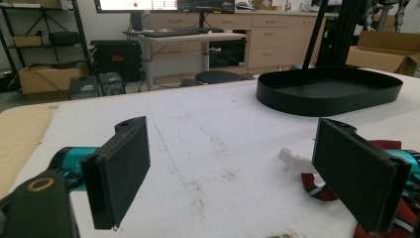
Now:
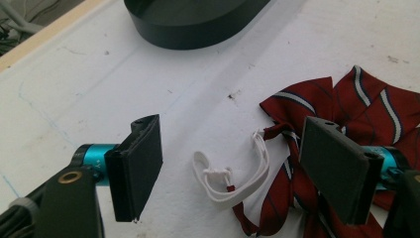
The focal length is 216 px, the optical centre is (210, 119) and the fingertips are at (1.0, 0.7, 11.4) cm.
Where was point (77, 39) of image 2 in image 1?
[217, 91]
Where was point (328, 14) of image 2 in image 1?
[405, 127]
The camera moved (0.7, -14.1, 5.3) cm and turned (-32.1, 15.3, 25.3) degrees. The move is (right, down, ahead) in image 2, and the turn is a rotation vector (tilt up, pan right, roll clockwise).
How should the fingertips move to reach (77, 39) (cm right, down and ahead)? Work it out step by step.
Same point in image 1: (217, 91)
Lens distortion: small
With the camera's turn undone = (217, 91) rotated by (32.1, -15.3, -25.3) degrees = (102, -44)
Disparity in y = -44 − 39 = -83 px
Pixels from centre = -44 − 119 = -163 px
Depth = (focal length × move down − pixels from centre × move ahead) / disparity = (216 × (-14.1) − (-163) × 5.3) / (-83) = (-3045.6 − (-863.9)) / (-83) = -2181.7 / (-83) = 26.3 cm
Right of the camera ≈ -16.3 cm
Down from the camera ≈ -9.9 cm
From the fingertips = (right, down, depth) − fingertips = (-16.3, -9.9, 26.3) − (1.0, 0.7, 11.4) = (-17.3, -10.6, 14.9) cm
Between the fingers? no
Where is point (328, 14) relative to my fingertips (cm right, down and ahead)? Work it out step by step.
Same point in image 1: (405, 127)
Lens distortion: small
With the camera's turn undone = (405, 127) rotated by (32.1, -15.3, -25.3) degrees = (310, -74)
Disparity in y = -74 − 14 = -88 px
Pixels from centre = -74 − 119 = -193 px
Depth = (focal length × move down − pixels from centre × move ahead) / disparity = (216 × (-14.1) − (-193) × 5.3) / (-88) = (-3045.6 − (-1022.9)) / (-88) = -2022.7 / (-88) = 23.0 cm
Right of the camera ≈ 12.7 cm
Down from the camera ≈ -11.3 cm
From the fingertips = (right, down, depth) − fingertips = (12.7, -11.3, 23.0) − (1.0, 0.7, 11.4) = (11.7, -12.0, 11.6) cm
Between the fingers? no
